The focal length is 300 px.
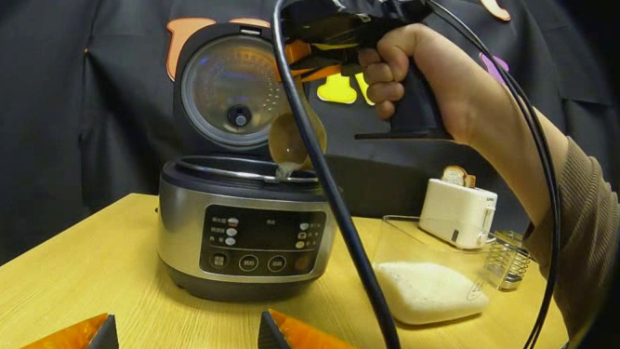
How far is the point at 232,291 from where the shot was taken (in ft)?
0.86

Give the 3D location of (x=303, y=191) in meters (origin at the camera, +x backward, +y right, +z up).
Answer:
(-0.280, -0.006, -0.018)

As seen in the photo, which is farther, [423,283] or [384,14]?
[423,283]

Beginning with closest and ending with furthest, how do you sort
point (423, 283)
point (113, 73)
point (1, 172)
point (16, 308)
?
point (16, 308) → point (423, 283) → point (1, 172) → point (113, 73)

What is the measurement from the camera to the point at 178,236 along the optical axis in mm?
241

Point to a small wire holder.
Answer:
(506, 260)

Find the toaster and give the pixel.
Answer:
(456, 209)

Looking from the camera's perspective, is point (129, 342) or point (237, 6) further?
point (237, 6)

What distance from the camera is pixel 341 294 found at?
1.134 ft

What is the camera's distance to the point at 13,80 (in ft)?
1.39

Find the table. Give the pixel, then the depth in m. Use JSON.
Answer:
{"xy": [48, 296], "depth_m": 0.172}

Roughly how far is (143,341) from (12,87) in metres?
0.77

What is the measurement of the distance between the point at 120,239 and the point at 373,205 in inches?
25.93

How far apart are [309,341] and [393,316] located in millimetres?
231

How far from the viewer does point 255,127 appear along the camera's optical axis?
452 millimetres

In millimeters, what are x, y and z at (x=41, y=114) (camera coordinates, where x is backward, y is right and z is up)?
(-523, -681, 207)

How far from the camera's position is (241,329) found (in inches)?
8.94

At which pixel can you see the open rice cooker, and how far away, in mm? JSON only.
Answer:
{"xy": [244, 230], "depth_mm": 244}

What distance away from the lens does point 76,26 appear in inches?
22.87

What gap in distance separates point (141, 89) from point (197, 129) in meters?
0.44

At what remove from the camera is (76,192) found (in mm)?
649
